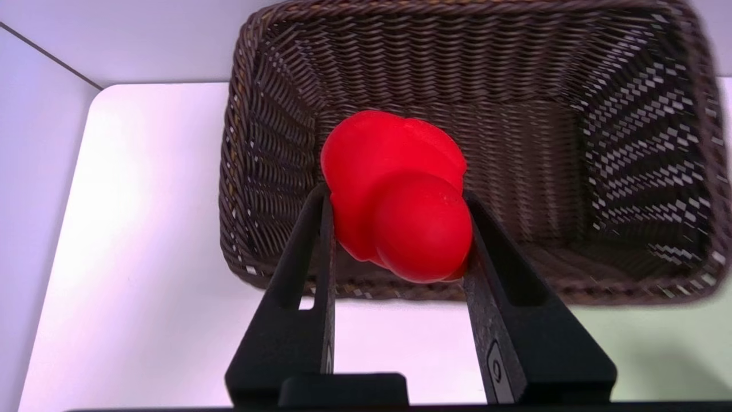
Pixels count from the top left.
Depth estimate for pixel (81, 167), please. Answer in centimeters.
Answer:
About 37.7 cm
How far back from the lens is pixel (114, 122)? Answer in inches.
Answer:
About 15.1 in
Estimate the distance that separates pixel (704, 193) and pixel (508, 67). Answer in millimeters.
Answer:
About 155 mm
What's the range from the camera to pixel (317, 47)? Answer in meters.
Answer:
About 0.282 m
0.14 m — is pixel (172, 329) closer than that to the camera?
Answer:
No
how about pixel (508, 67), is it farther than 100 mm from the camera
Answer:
Yes
